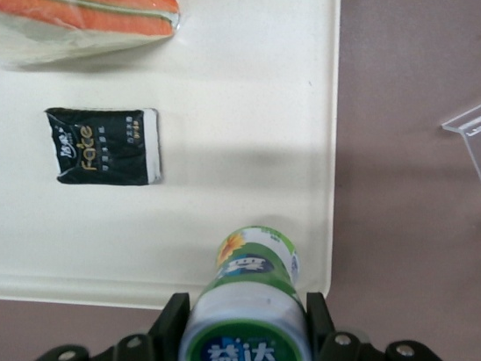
Turn the photo upside down with a half-turn. Is the packet near (104, 145) then to the right or left of the green gum near (247, 328)?
right
If a flashlight at the packet near (104, 145) were aimed straight at the green gum near (247, 328), which way across the photo would its beam point, right or left?
right
